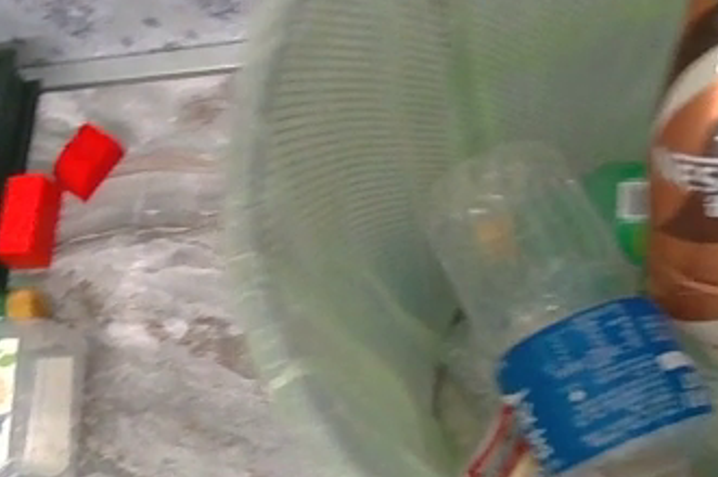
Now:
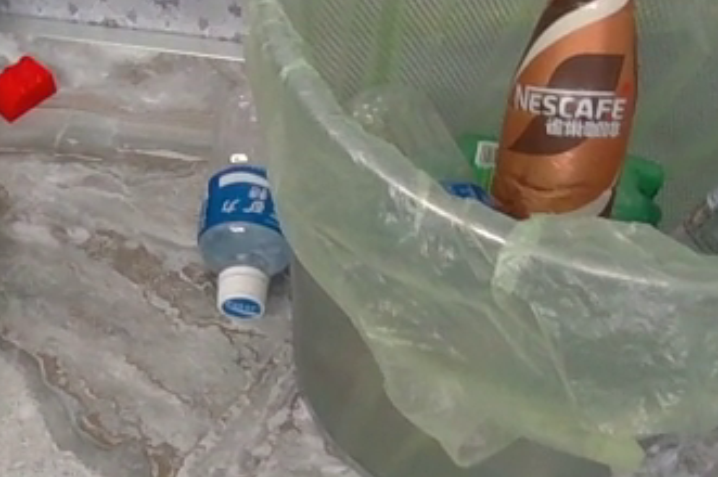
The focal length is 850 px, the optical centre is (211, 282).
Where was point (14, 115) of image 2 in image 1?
[87, 194]
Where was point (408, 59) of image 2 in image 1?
[504, 107]
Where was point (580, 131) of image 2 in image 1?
out of view
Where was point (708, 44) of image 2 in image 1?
out of view
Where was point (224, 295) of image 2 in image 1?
hidden
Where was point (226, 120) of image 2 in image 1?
hidden
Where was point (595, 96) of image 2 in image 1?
out of view
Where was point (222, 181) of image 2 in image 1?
hidden
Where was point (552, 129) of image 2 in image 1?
out of view
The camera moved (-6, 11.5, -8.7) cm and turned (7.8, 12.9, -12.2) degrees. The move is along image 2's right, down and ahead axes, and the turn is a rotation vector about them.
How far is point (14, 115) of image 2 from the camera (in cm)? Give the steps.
In image 1: (87, 194)
Lens distortion: small
With the camera's turn undone = (87, 194) rotated by (-7.8, -12.9, 12.2) degrees = (-105, 261)
Parallax in y = 261 - 115 = 146 px
Pixels from centre = 261 - 282 = -21 px
Depth = (focal length × move down - pixels from centre × move ahead) / parallax = (850 × 11.5 - (-21) × (-8.7)) / 146 = (9775 - 182.7) / 146 = 9592.3 / 146 = 65.7 cm
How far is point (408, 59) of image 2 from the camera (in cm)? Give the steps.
In image 1: (504, 107)
Lens distortion: small
With the camera's turn undone = (504, 107) rotated by (-7.8, -12.9, 12.2) degrees = (317, 272)
Parallax in y = 272 - 59 = 213 px
Pixels from centre = 272 - 282 = -10 px
Depth = (focal length × move down - pixels from centre × move ahead) / parallax = (850 × 11.5 - (-10) × (-8.7)) / 213 = (9775 - 87) / 213 = 9688 / 213 = 45.5 cm
